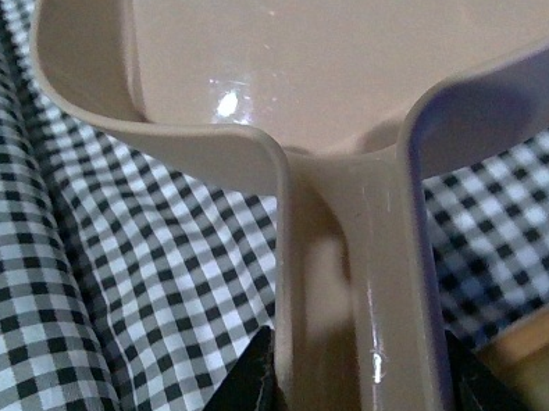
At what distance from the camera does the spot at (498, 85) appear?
10.6 centimeters

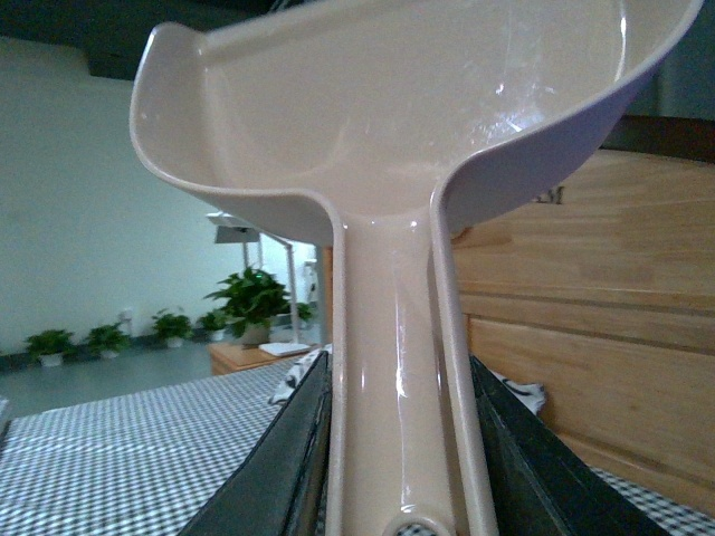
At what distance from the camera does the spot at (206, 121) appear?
22.8 centimeters

